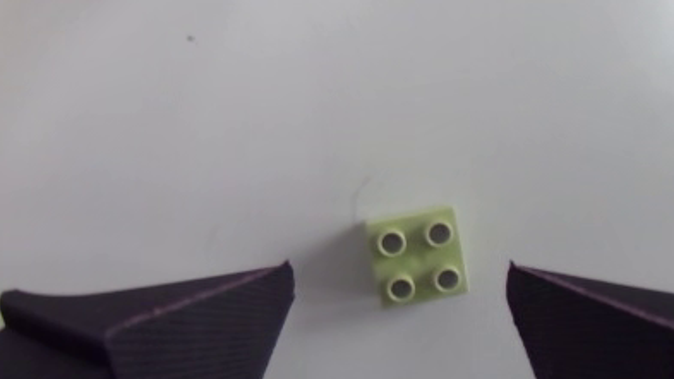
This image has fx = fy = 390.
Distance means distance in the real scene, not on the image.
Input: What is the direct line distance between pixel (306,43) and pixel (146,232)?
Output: 0.109 metres
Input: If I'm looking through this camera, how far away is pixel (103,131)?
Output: 0.166 metres
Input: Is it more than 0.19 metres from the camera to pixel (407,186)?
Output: No
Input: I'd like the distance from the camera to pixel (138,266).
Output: 0.164 metres
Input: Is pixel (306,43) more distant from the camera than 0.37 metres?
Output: No
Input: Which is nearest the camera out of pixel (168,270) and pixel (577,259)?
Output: Pixel (577,259)
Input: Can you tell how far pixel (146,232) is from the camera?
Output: 0.163 metres
